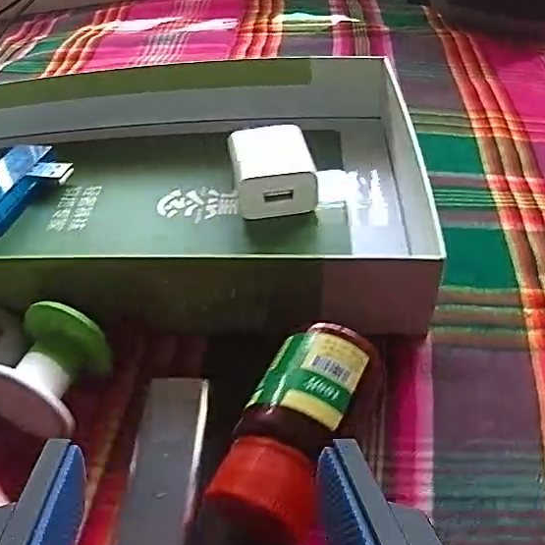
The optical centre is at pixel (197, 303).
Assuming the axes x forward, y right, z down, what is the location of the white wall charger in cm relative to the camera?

(23.4, 3.1, -5.5)

